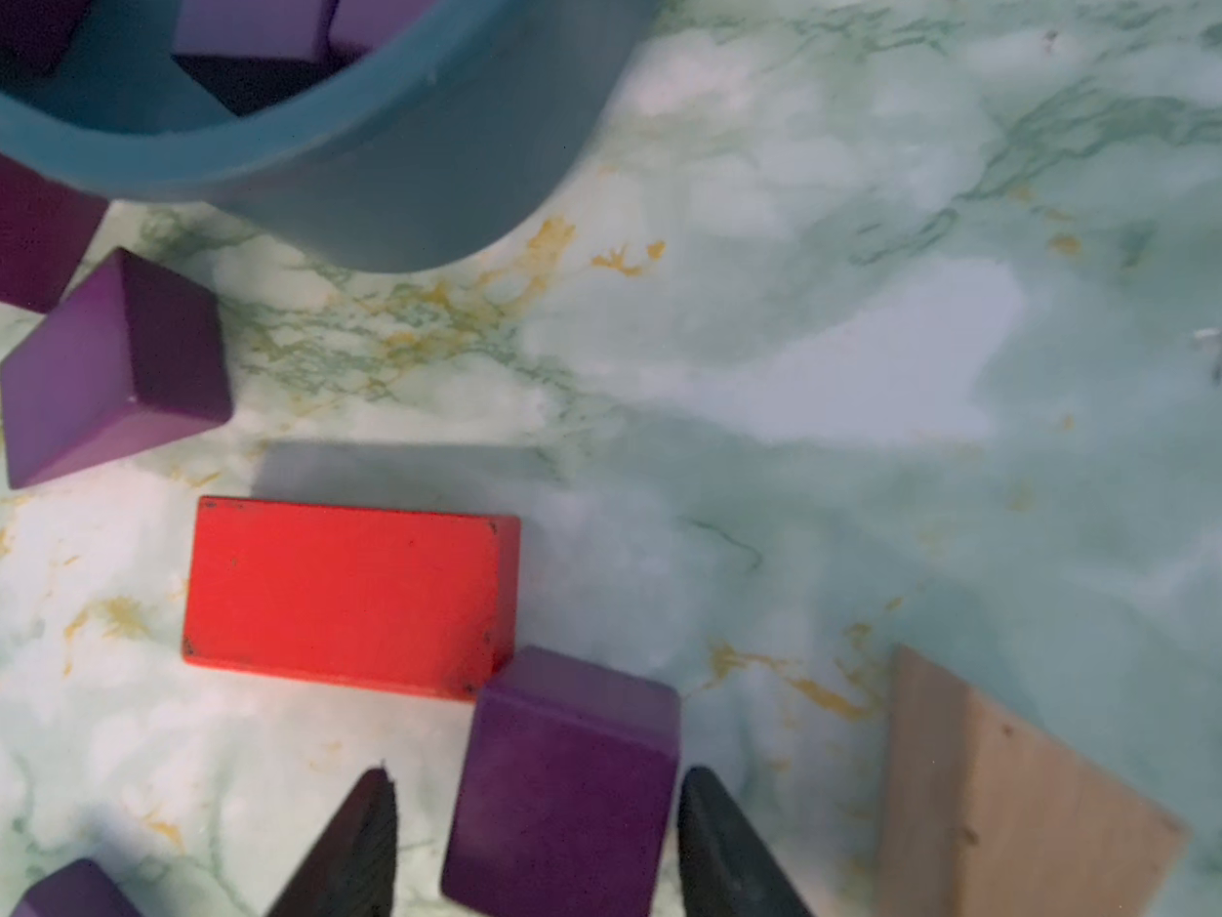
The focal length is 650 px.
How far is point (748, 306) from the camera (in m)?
0.12
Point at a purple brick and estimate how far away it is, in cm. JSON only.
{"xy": [114, 382], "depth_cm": 12.4}
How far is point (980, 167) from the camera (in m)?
0.12
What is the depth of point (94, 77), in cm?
15.8
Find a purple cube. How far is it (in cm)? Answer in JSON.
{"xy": [570, 769], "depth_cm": 9.1}
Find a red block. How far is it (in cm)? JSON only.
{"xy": [329, 594], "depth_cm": 11.7}
